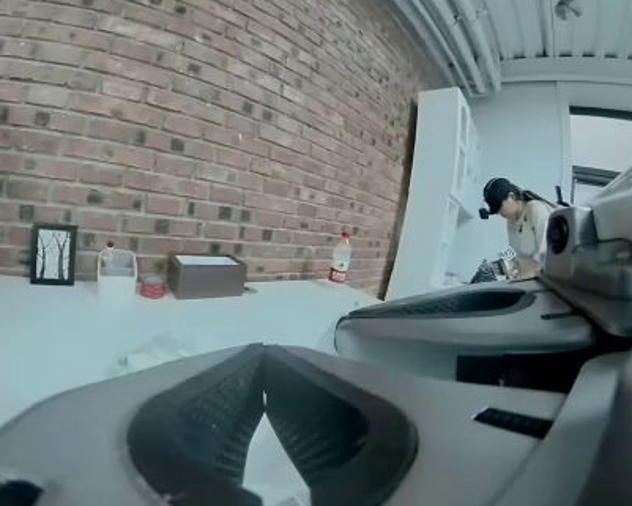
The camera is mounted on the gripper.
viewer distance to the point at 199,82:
0.522 m
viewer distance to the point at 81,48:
0.270 m
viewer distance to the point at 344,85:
0.931 m
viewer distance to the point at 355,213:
1.176 m
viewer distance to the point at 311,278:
1.063 m
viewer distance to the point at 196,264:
0.553 m
